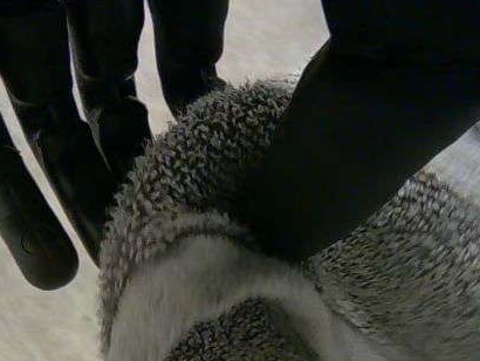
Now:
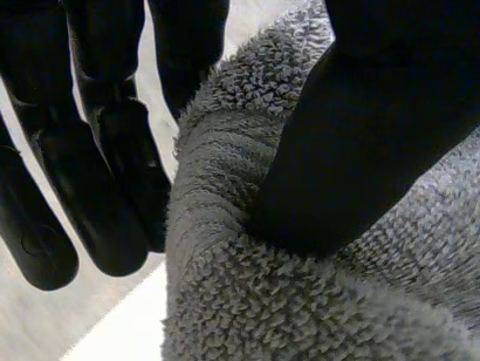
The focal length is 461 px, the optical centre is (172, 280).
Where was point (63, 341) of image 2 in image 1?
out of view
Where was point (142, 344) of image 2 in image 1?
out of view
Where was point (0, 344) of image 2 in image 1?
out of view
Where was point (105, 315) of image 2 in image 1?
out of view
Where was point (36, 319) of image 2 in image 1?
out of view
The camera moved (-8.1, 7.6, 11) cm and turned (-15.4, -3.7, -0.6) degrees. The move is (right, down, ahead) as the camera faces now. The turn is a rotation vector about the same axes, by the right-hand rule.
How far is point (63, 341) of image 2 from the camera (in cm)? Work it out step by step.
In image 1: out of view, so can't triangulate
Depth ≈ 63.1 cm
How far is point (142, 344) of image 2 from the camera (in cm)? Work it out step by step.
In image 1: out of view, so can't triangulate
Depth ≈ 56.9 cm
